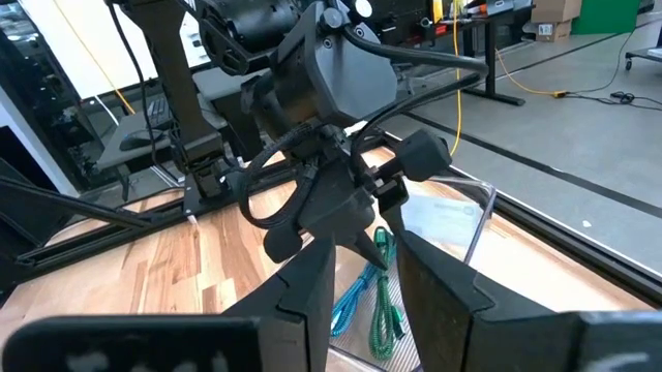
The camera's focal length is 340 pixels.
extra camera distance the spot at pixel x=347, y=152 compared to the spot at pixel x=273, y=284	23 centimetres.
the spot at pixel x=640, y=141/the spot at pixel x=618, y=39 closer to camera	The spot at pixel x=640, y=141.
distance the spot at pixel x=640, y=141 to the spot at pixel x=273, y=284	275 centimetres.
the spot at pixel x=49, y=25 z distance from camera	220 centimetres.
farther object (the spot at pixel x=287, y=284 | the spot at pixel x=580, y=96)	The spot at pixel x=580, y=96.
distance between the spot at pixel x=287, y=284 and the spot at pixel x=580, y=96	344 centimetres.
